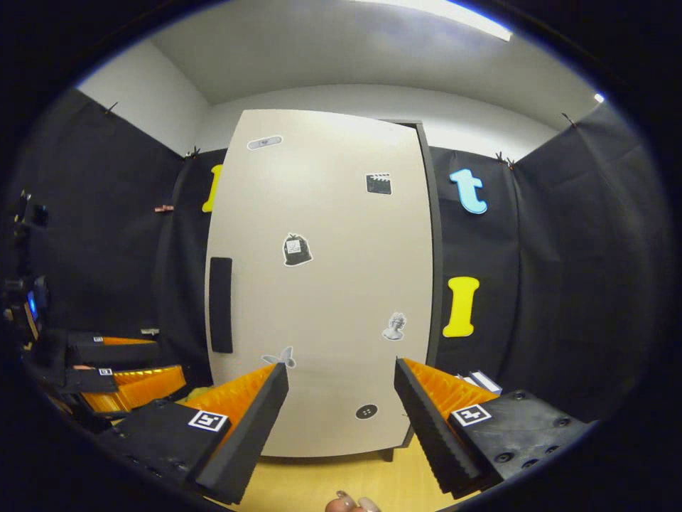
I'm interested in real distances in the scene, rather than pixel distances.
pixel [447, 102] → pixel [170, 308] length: 2394 mm
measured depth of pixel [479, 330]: 878 mm
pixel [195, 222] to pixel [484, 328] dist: 1554 mm
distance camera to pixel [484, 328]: 877 mm
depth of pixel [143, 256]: 829 mm
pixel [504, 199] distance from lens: 997 mm
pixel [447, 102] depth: 1266 mm
